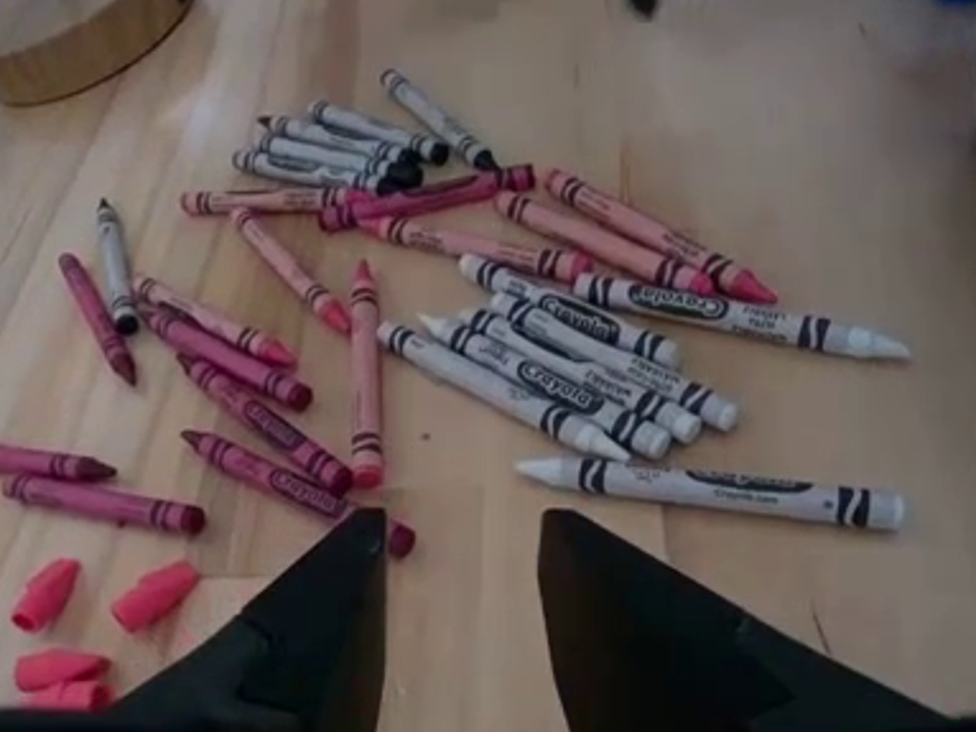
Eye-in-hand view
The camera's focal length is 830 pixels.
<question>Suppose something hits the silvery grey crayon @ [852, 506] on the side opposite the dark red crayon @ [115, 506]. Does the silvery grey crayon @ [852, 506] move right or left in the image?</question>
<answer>left</answer>
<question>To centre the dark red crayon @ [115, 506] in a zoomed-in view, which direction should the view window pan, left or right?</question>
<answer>left</answer>
